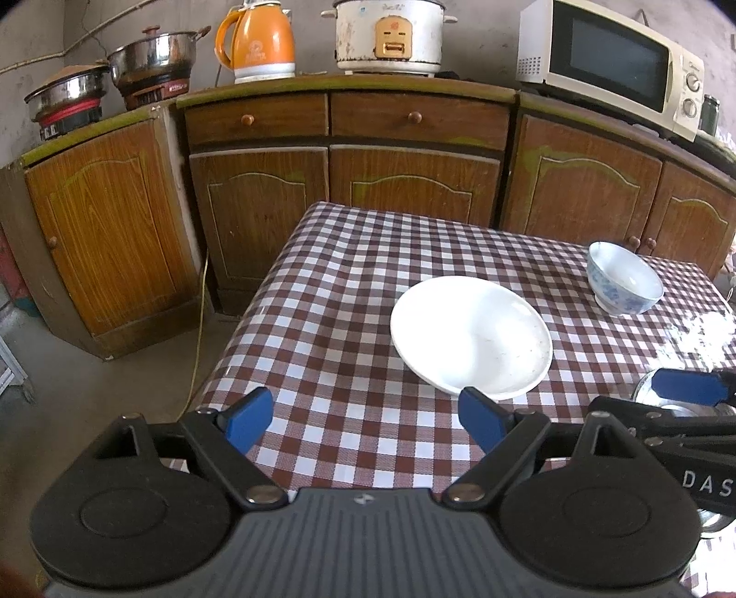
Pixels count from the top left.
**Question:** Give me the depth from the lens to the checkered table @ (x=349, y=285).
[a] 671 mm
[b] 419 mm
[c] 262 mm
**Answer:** [b]

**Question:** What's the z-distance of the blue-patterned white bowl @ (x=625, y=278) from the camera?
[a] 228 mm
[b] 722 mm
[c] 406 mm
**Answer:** [c]

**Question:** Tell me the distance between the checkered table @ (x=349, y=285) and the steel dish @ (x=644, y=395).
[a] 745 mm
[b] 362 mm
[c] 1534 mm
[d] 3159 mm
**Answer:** [b]

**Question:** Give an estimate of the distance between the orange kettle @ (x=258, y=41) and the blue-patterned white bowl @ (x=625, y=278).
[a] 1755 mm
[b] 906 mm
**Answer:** [b]

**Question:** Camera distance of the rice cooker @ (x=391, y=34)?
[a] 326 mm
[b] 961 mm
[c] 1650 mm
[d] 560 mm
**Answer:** [d]

